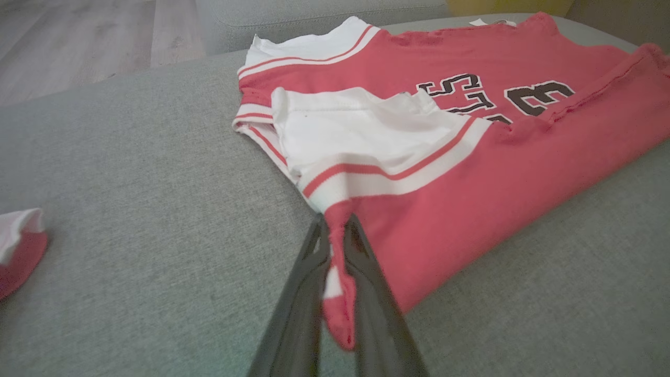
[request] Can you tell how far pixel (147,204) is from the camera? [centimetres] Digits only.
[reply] 14.5
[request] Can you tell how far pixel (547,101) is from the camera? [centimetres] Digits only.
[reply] 21.3
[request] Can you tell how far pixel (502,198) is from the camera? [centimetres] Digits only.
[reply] 13.8
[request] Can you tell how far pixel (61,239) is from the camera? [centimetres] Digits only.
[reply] 13.1
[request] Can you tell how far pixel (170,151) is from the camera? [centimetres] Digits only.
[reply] 17.2
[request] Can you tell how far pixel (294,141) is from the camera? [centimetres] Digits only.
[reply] 16.0
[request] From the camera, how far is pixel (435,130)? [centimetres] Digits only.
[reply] 17.5
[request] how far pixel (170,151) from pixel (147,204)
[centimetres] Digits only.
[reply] 4.5
